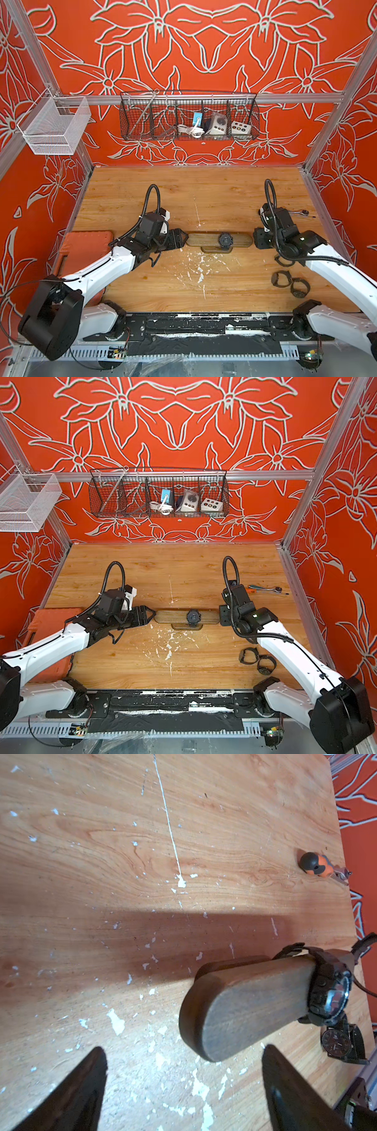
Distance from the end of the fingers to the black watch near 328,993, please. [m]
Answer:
0.153
